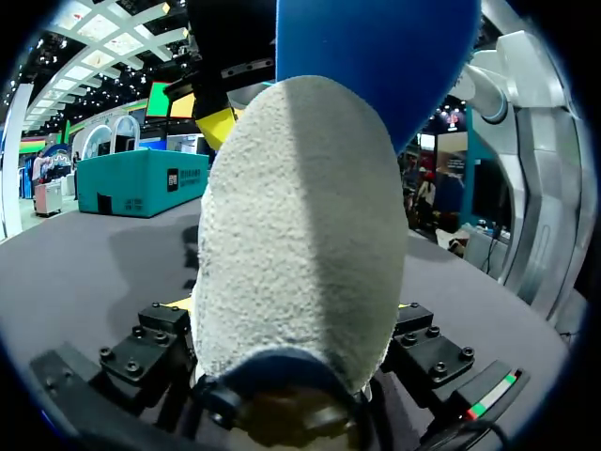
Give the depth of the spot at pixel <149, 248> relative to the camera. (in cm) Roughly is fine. 21 centimetres.
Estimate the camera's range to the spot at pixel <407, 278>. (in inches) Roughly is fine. 8 inches.
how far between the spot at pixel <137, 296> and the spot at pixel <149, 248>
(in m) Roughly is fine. 0.11 metres.
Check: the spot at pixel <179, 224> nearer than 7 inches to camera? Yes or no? No.
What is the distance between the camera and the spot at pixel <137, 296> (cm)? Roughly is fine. 12 centimetres.
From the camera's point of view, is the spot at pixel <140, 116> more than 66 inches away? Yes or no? Yes.
